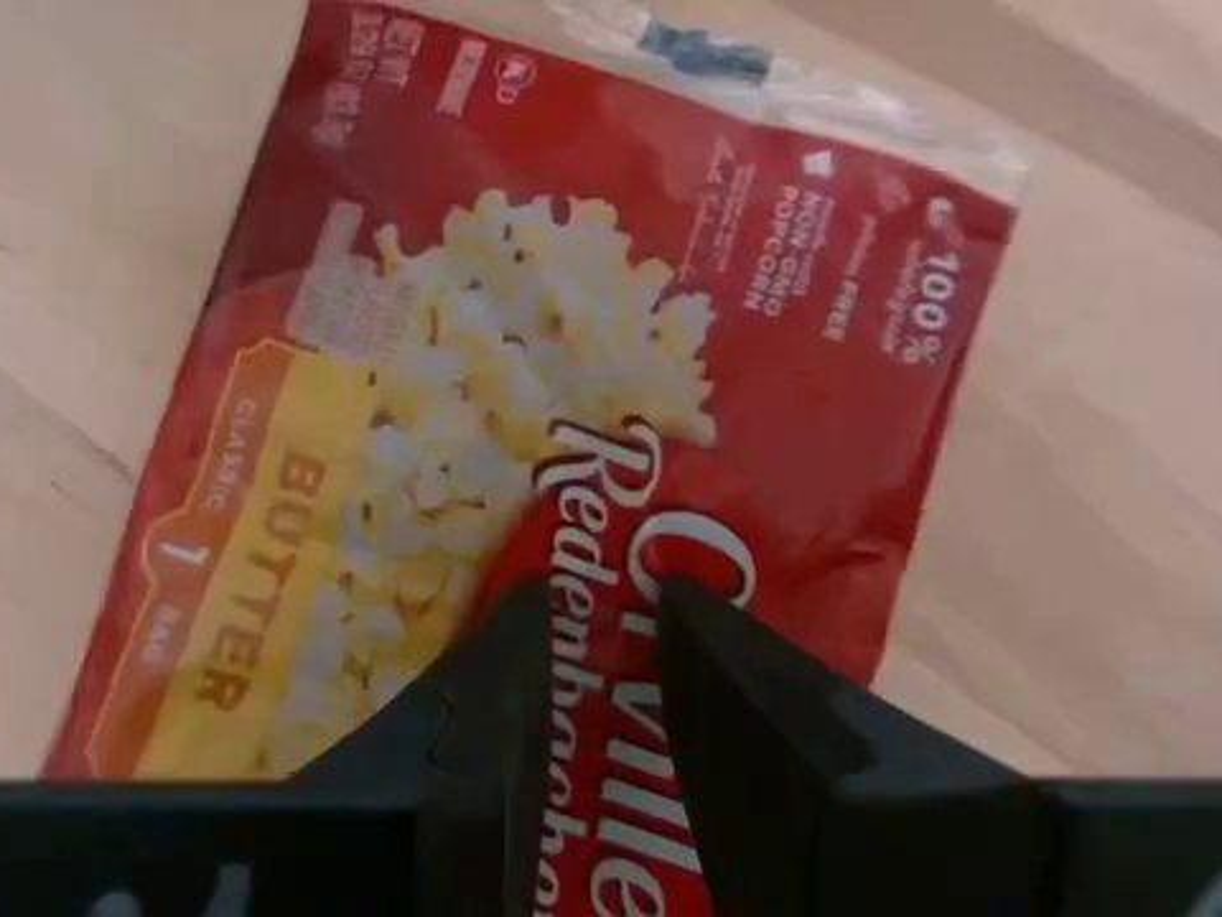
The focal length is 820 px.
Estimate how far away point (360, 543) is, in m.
0.11
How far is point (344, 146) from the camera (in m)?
0.11
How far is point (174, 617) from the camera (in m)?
0.11
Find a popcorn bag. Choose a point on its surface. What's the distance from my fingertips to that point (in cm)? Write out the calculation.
Where the fingertips would meet: pixel (609, 602), depth ≈ 10.9 cm
Popcorn bag: pixel (581, 342), depth ≈ 10.6 cm
Forward = object depth - fingertip depth = 10.6 - 10.9 = -0.3 cm
Right of the fingertips ≈ -0.4 cm
Down from the fingertips ≈ -3.4 cm
Total distance = √(forward² + right² + down²) = √((-0.3)² + (-0.4)² + (-3.4)²) = 3.4 cm
